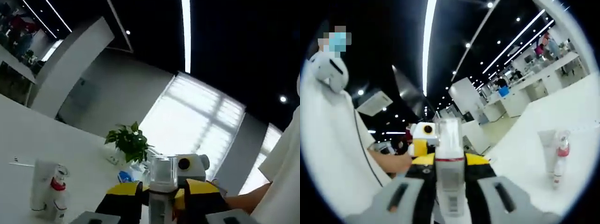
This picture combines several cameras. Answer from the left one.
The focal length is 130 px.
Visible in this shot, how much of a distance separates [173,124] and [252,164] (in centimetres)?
188.4

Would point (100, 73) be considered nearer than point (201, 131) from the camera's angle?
No

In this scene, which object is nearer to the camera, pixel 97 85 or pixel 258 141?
pixel 258 141

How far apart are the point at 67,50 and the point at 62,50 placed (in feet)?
0.648

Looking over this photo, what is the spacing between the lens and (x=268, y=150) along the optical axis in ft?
6.477

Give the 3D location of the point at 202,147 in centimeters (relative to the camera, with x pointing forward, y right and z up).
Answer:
(229.9, 97.6, -65.1)

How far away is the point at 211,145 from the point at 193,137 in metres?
0.385

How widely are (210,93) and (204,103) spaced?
0.301 m

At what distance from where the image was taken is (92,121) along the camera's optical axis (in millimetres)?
2812

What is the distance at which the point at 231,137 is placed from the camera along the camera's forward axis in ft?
7.402

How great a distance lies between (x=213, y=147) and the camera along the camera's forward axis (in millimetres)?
2258

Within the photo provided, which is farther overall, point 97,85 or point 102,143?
point 97,85

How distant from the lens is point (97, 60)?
3.445m

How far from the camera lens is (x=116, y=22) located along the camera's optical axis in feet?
7.568

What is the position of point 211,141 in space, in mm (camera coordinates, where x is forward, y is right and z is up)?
(2305, 1161, -552)

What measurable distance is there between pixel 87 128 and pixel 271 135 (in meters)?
4.206

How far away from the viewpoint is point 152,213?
0.110 meters

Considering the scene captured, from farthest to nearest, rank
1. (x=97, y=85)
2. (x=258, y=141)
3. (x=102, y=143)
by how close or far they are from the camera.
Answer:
(x=97, y=85) > (x=258, y=141) > (x=102, y=143)

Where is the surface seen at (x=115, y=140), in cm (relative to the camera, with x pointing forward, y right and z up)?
(106.4, -28.5, -22.9)

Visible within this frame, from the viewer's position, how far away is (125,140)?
1.038m

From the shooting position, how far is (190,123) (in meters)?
2.491

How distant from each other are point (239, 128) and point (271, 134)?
0.929m

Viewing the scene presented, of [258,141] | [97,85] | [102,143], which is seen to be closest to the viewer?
[102,143]
